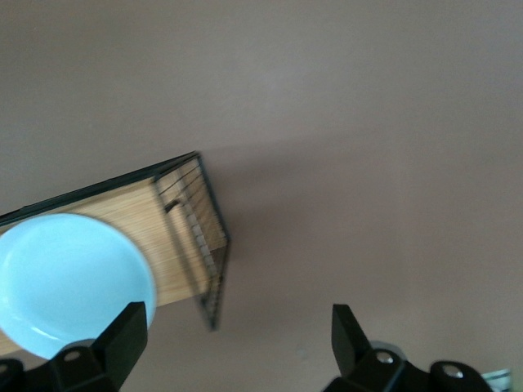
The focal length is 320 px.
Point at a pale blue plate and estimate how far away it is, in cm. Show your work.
Location: (71, 271)
Endpoints: (47, 215), (88, 338)
Apparent size = √((88 − 47)² + (338 − 215)²) = 130 px
Actual size ≈ 15.6 cm
Distance = focal length × actual size / apparent size = 320 × 15.6 / 130 = 38.4 cm
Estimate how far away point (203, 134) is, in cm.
49.2
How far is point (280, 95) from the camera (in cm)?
48.4
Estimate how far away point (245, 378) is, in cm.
60.1
